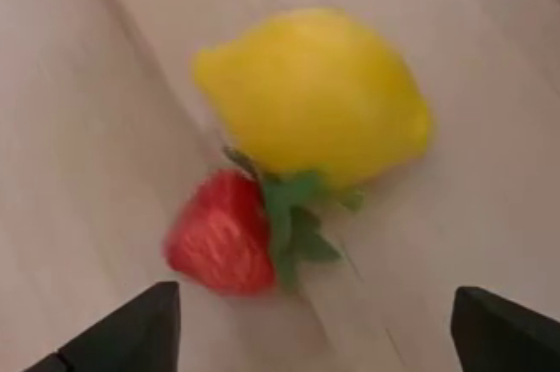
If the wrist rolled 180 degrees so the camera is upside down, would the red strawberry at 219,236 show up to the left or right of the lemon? right
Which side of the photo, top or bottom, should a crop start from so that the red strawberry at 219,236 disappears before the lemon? bottom
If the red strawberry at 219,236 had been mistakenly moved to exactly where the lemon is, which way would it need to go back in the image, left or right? left
